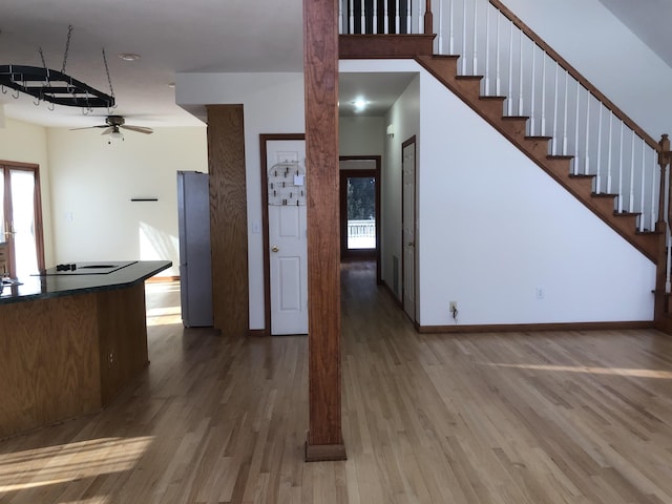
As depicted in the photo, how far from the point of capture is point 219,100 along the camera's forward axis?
17.4ft

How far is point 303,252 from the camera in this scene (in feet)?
17.9

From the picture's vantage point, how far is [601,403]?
11.6 ft

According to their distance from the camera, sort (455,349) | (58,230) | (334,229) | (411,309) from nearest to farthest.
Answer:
1. (334,229)
2. (455,349)
3. (411,309)
4. (58,230)

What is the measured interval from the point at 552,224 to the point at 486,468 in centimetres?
326

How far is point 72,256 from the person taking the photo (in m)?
9.16

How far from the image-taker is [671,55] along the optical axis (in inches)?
239

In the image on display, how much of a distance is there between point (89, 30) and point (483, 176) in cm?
363

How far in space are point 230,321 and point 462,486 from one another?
350 cm

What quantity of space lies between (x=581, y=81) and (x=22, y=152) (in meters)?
7.92

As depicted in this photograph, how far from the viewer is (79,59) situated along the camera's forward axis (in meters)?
4.66

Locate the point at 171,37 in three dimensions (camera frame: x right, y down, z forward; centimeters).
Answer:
(-125, -163, 407)

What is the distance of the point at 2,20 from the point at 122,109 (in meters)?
3.76

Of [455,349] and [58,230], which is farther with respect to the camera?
[58,230]

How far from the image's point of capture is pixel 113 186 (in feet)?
29.8

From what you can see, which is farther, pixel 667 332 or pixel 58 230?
pixel 58 230

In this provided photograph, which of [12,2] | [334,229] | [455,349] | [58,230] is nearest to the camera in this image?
[334,229]

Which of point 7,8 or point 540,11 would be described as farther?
point 540,11

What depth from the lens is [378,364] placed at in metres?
4.45

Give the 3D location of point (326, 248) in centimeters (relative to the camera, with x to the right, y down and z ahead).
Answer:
(-5, -2, 275)

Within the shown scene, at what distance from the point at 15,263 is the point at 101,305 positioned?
19.7 ft

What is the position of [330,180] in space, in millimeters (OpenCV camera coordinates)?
(-29, -366, 2734)

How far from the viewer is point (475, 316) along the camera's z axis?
541 cm
